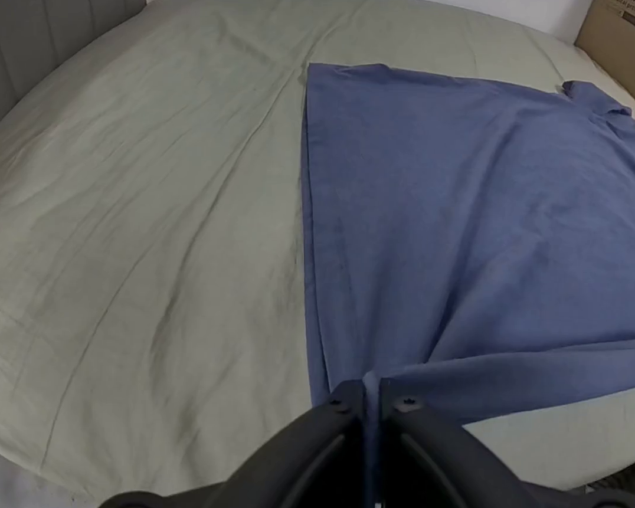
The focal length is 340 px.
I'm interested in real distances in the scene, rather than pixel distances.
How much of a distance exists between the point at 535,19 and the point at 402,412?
1312 mm

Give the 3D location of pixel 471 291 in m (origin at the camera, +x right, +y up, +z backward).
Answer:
(0.111, -0.028, -0.224)

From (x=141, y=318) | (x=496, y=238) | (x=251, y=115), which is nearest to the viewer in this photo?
(x=141, y=318)

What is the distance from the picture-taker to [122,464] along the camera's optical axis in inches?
6.29

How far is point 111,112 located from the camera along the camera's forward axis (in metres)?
0.375

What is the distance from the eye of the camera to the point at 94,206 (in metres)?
0.278

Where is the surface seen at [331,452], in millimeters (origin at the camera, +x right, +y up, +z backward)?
(2, -48, -72)

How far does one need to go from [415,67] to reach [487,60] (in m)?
0.195

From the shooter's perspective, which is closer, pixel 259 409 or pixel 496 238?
pixel 259 409

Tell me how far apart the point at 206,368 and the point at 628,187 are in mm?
516

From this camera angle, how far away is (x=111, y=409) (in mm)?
179

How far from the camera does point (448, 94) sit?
39.0 centimetres

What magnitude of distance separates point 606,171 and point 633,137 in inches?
7.83

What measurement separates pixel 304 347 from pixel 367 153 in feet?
0.648

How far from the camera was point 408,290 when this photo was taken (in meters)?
0.226

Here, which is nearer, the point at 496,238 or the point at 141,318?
the point at 141,318

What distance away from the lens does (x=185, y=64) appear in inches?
17.70

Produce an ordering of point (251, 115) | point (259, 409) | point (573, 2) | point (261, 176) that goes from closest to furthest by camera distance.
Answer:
point (259, 409) → point (261, 176) → point (251, 115) → point (573, 2)

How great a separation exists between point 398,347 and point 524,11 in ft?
4.016

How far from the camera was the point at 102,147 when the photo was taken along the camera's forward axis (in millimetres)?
330

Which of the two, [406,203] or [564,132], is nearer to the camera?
[406,203]

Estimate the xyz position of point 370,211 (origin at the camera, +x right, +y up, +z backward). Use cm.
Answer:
(4.3, 3.5, -26.9)

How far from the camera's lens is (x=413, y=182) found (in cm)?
29.2
